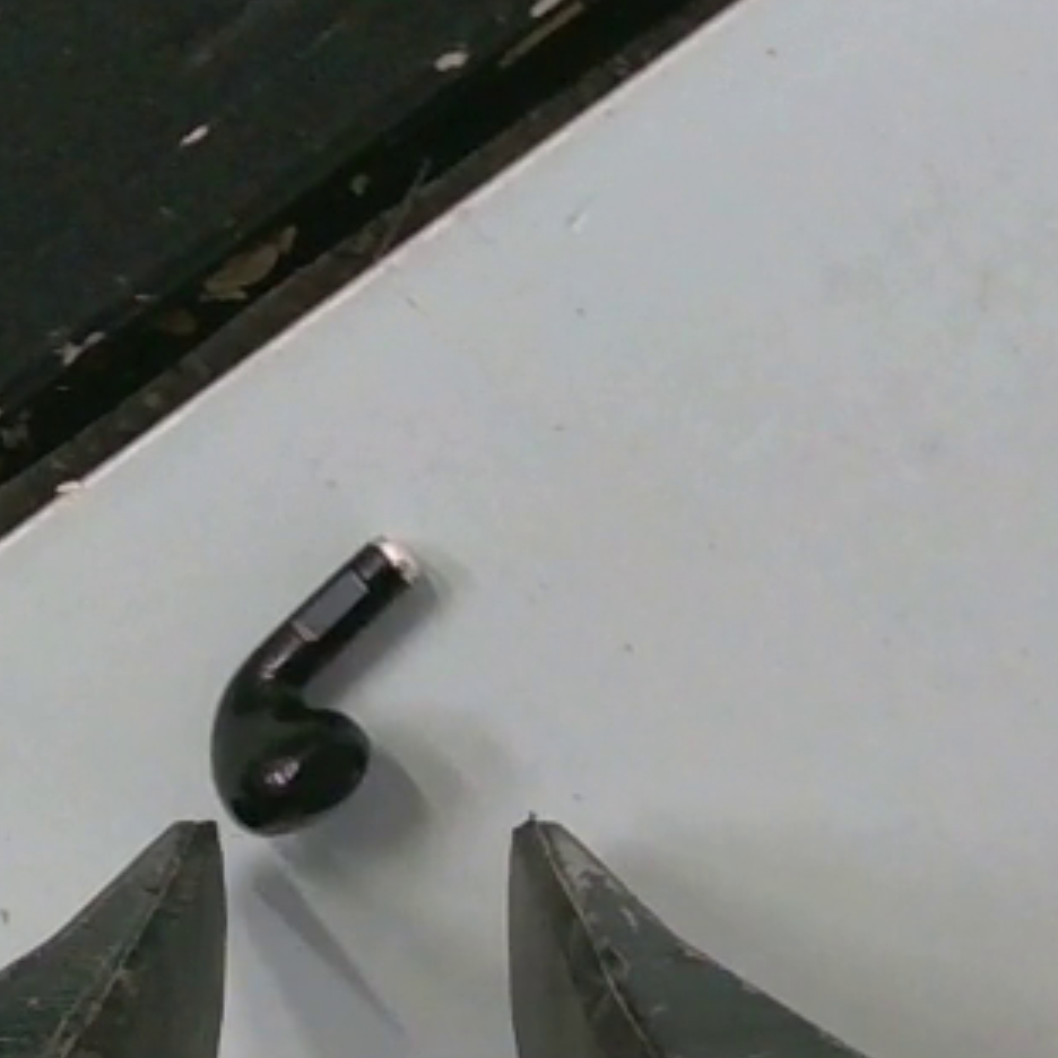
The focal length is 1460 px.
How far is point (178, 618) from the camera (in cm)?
15.0
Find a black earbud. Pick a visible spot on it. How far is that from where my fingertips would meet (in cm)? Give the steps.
Where the fingertips would meet: pixel (363, 849), depth ≈ 14.9 cm
Black earbud: pixel (289, 744), depth ≈ 14.1 cm
Forward = object depth - fingertip depth = 14.1 - 14.9 = -0.8 cm
Right of the fingertips ≈ -0.7 cm
Down from the fingertips ≈ -1.1 cm
Distance = sqrt(forward^2 + right^2 + down^2) = sqrt((-0.8)^2 + (-0.7)^2 + (-1.1)^2) = 1.5 cm
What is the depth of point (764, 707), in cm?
15.4
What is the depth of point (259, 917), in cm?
16.0
